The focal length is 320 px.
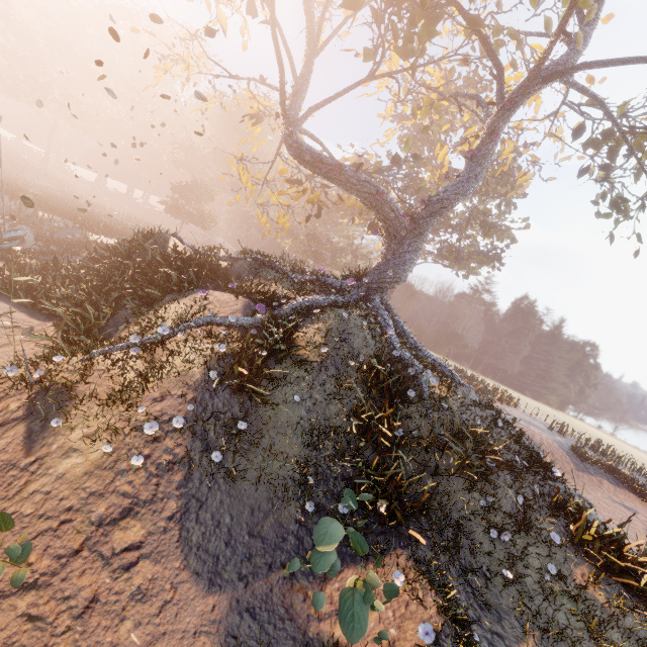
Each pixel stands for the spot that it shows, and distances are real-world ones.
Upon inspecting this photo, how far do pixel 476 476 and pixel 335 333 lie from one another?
603cm

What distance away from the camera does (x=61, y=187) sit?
50594 millimetres

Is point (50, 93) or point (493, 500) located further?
point (50, 93)

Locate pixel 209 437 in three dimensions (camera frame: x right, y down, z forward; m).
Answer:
(-2.58, 2.58, 7.34)

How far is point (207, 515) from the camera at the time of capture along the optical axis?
6441 millimetres

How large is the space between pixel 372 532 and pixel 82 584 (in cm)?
531

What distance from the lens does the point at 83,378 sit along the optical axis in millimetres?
7336

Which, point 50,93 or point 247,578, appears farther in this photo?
point 50,93

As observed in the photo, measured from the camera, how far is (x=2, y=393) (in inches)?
275

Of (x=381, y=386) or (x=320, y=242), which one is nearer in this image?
(x=381, y=386)

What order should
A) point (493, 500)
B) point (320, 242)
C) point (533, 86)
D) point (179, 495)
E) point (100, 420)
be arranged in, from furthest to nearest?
point (320, 242)
point (533, 86)
point (493, 500)
point (100, 420)
point (179, 495)

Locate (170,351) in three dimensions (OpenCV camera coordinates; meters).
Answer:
(-4.03, 0.73, 8.51)

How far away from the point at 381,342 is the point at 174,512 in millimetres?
8634

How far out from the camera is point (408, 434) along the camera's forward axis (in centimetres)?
891

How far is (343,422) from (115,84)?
73101mm

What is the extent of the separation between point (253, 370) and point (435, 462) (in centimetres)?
535

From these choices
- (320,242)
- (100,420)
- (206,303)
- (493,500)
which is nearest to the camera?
(100,420)

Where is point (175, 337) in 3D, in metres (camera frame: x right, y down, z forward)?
(-4.22, 0.39, 9.21)

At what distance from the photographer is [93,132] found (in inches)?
2304

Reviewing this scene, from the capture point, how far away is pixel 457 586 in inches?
249

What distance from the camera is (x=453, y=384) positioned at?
462 inches

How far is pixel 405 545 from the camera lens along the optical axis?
7039mm

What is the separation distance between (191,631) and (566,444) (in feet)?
94.5
